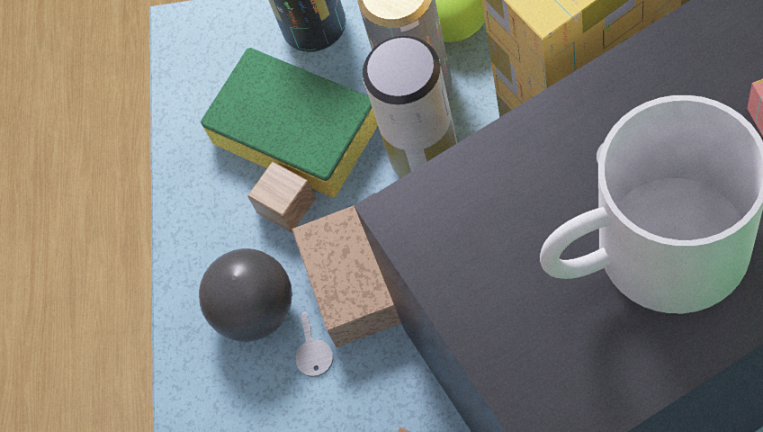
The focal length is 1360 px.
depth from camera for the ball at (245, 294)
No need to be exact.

Its depth is about 942 mm.

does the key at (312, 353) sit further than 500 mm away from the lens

yes

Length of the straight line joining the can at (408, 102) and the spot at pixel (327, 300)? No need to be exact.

About 155 mm, straight-line.

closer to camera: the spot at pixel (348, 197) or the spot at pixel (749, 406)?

I'd say the spot at pixel (749, 406).

